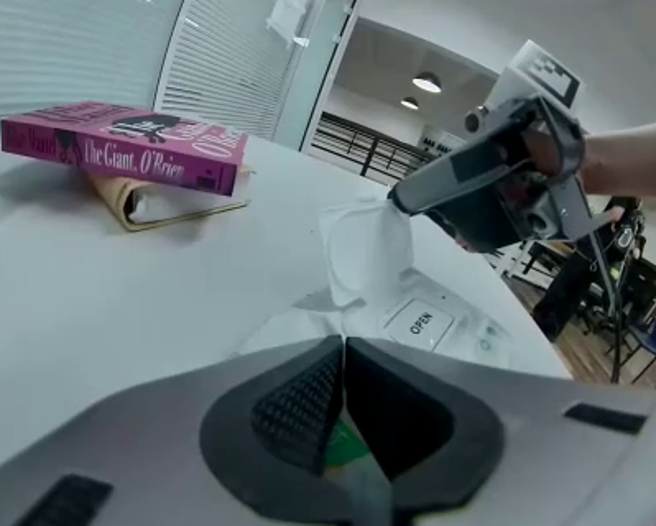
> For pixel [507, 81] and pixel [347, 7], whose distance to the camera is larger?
pixel [347, 7]
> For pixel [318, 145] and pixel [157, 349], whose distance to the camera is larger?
pixel [318, 145]
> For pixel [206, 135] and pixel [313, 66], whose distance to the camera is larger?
pixel [313, 66]
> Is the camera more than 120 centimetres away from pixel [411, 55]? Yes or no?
yes
